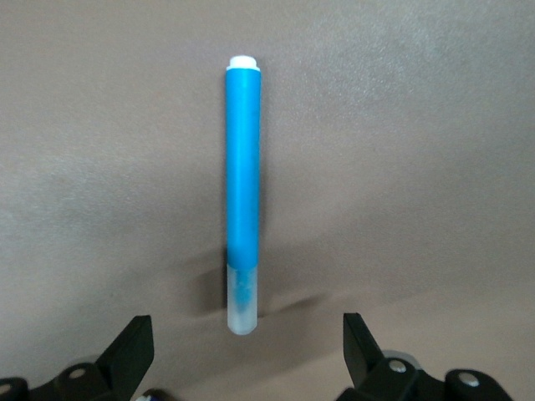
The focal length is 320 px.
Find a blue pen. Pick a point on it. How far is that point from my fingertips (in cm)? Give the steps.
Where the fingertips would meet: at (248, 319), depth ≈ 16.4 cm
Blue pen: at (242, 71), depth ≈ 13.6 cm
Ahead = object depth - fingertip depth = 13.6 - 16.4 = -2.8 cm
Right of the fingertips ≈ 0.0 cm
Down from the fingertips ≈ -11.5 cm
Total distance = √(ahead² + right² + down²) = √((-2.8)² + 0.0² + (-11.5)²) = 11.8 cm
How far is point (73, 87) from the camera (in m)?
0.148
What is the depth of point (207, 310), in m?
0.172
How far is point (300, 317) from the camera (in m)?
0.175
